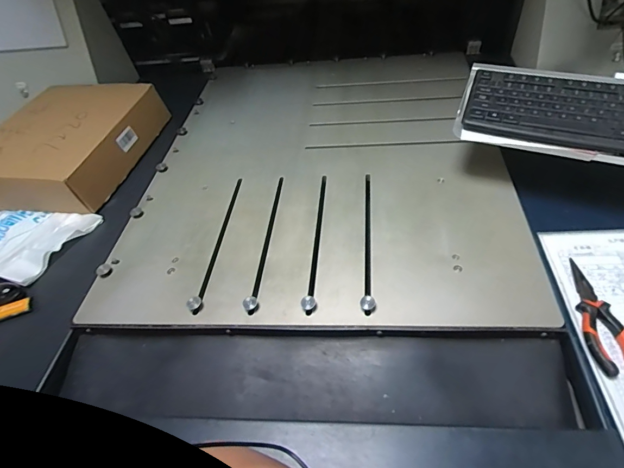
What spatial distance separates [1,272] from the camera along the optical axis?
61.4 cm

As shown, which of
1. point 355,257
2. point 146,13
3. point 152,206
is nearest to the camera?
point 355,257

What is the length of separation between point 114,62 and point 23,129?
0.322 m

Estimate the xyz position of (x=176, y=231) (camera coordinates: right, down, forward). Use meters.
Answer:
(-0.219, -0.004, 0.619)

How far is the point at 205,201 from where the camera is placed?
65.9cm

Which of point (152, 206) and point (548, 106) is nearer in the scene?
point (548, 106)

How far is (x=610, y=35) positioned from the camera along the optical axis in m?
0.696

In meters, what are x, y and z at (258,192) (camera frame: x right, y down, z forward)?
(-0.092, -0.074, 0.655)

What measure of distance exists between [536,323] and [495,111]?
1.017 feet

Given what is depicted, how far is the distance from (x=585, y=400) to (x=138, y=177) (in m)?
0.820

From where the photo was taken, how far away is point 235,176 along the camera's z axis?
69.3 centimetres

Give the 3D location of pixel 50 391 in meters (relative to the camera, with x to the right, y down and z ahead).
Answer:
(-0.343, 0.209, 0.512)

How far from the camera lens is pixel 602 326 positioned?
0.421 metres

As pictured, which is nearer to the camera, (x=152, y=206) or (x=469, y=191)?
(x=469, y=191)

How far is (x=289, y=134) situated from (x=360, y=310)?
0.436 m

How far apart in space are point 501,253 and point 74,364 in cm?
60.8

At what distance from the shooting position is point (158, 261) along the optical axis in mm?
587

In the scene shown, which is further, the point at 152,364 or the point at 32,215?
the point at 32,215

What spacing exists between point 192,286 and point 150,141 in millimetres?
434

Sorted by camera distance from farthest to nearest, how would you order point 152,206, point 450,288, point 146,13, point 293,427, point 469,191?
point 146,13
point 152,206
point 469,191
point 450,288
point 293,427

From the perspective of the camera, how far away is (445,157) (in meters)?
0.647

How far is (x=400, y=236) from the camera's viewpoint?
0.545 m

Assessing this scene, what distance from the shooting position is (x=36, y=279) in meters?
0.612
